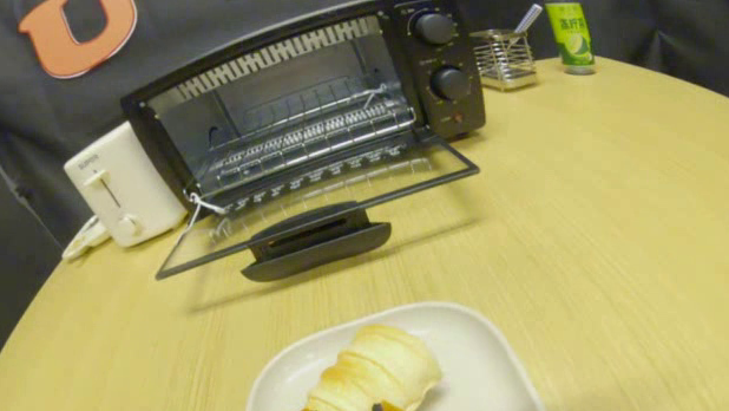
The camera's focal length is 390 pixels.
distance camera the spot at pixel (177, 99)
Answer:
34.0 centimeters
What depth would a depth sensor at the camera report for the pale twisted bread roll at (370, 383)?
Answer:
13.7 centimeters
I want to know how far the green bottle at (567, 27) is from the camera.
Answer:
46.1 centimeters
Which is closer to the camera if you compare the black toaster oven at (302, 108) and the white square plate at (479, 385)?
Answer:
The white square plate
